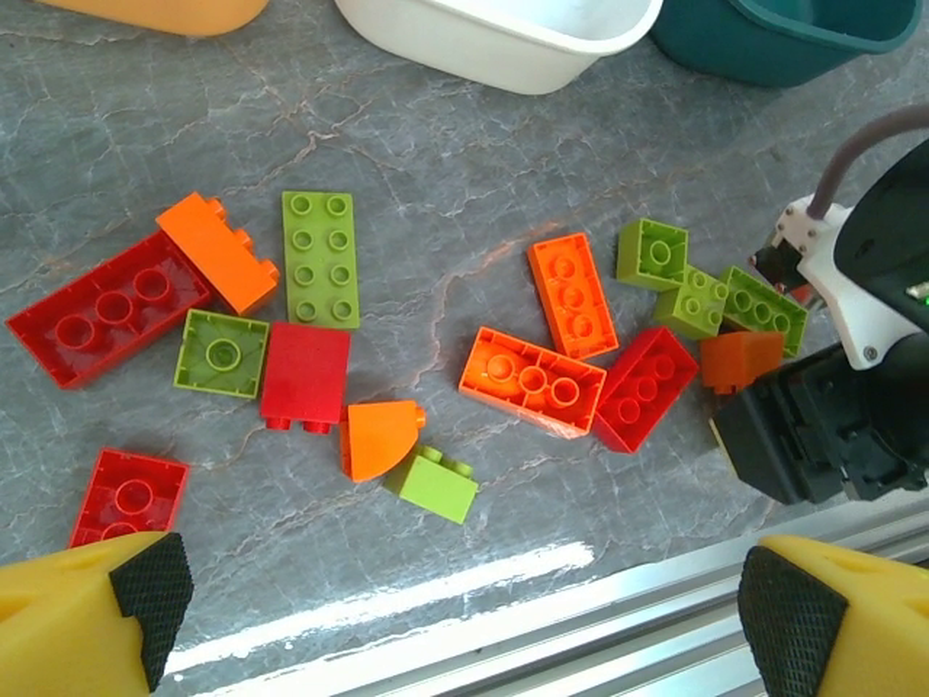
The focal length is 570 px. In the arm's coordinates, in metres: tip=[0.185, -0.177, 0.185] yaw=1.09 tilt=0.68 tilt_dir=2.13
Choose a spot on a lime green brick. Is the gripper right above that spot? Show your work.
Lime green brick: pixel (321, 265)
Where the gripper would land: (322, 472)
Offset right in the image ~ -0.003 m
Offset up in the image ~ 0.093 m
Image right, in the arm's axes = (cos(yaw), sin(yaw)) = (cos(1.09), sin(1.09)) = (0.462, 0.887)
Image up, in the arm's axes = (-sin(yaw), cos(yaw)) = (-0.887, 0.462)
Move = offset right * image right + offset up * image up = -0.003 * (0.462, 0.887) + 0.093 * (-0.887, 0.462) = (-0.084, 0.040) m
Target = tip + move = (0.185, -0.177) + (-0.084, 0.040) = (0.101, -0.137) m
Length of the move = sqrt((-0.084)**2 + 0.040**2) = 0.093 m
Lined up (within 0.02 m)? 0.093 >= 0.02, so no
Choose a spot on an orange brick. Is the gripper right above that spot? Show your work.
Orange brick: pixel (243, 279)
Where the gripper would land: (322, 472)
Offset right in the image ~ -0.036 m
Offset up in the image ~ 0.078 m
Image right, in the arm's axes = (cos(yaw), sin(yaw)) = (cos(1.09), sin(1.09)) = (0.462, 0.887)
Image up, in the arm's axes = (-sin(yaw), cos(yaw)) = (-0.887, 0.462)
Move = offset right * image right + offset up * image up = -0.036 * (0.462, 0.887) + 0.078 * (-0.887, 0.462) = (-0.086, 0.004) m
Target = tip + move = (0.185, -0.177) + (-0.086, 0.004) = (0.099, -0.173) m
Length of the move = sqrt((-0.086)**2 + 0.004**2) = 0.086 m
Lined up (within 0.02 m)? 0.086 >= 0.02, so no
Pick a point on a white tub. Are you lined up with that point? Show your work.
White tub: pixel (527, 47)
Where the gripper would land: (322, 472)
Offset right in the image ~ 0.079 m
Offset up in the image ~ 0.188 m
Image right, in the arm's axes = (cos(yaw), sin(yaw)) = (cos(1.09), sin(1.09)) = (0.462, 0.887)
Image up, in the arm's axes = (-sin(yaw), cos(yaw)) = (-0.887, 0.462)
Move = offset right * image right + offset up * image up = 0.079 * (0.462, 0.887) + 0.188 * (-0.887, 0.462) = (-0.130, 0.157) m
Target = tip + move = (0.185, -0.177) + (-0.130, 0.157) = (0.055, -0.020) m
Length of the move = sqrt((-0.130)**2 + 0.157**2) = 0.204 m
Lined up (within 0.02 m)? 0.204 >= 0.02, so no
